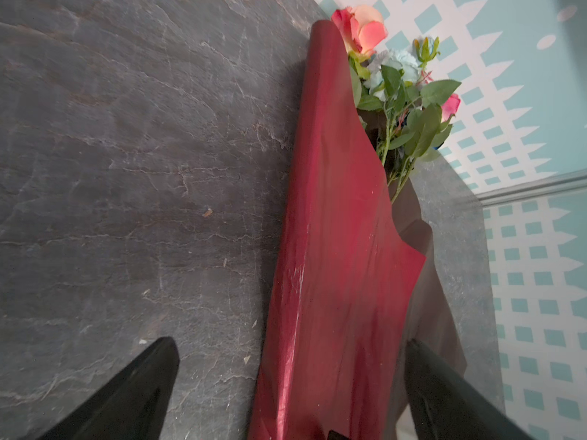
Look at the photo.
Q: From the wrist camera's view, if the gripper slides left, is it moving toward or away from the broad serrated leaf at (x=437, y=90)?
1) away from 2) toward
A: 1) away from
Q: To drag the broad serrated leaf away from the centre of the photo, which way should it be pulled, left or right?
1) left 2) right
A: 2) right
